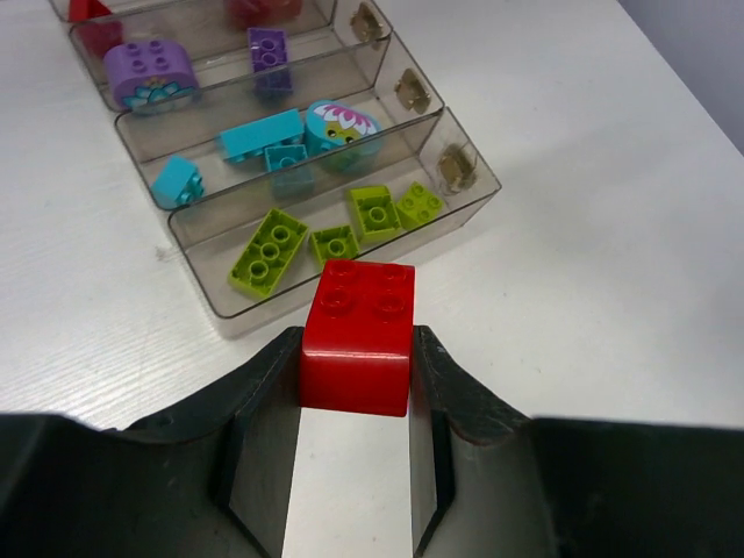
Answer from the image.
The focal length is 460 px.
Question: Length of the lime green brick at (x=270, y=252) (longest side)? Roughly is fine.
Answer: 3 inches.

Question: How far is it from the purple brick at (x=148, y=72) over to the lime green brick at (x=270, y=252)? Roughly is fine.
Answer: 6 inches.

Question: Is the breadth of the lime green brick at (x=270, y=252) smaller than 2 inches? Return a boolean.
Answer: True

